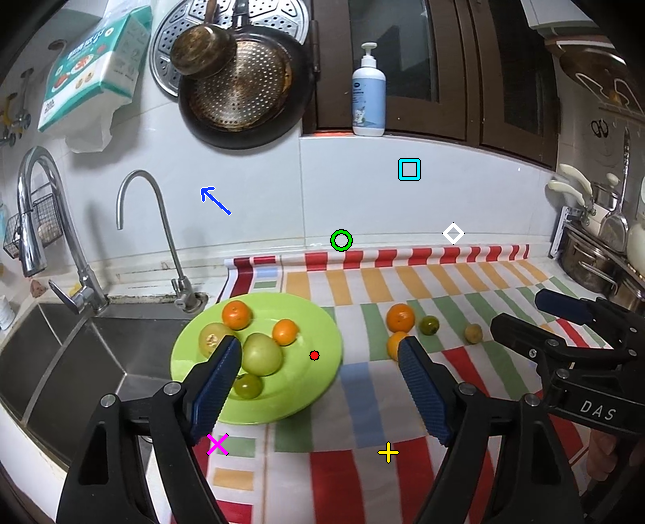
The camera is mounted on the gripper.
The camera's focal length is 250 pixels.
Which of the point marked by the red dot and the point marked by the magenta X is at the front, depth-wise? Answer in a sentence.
That would be the point marked by the magenta X.
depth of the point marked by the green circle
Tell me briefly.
19 inches from the camera.
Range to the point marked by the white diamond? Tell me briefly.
Somewhere near 19 inches.
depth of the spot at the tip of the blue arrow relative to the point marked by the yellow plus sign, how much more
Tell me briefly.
Around 9 inches, I think.
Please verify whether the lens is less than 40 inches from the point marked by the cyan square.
yes
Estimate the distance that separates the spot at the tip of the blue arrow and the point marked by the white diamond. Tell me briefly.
Around 20 inches.
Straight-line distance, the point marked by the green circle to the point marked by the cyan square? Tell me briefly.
roughly 8 inches
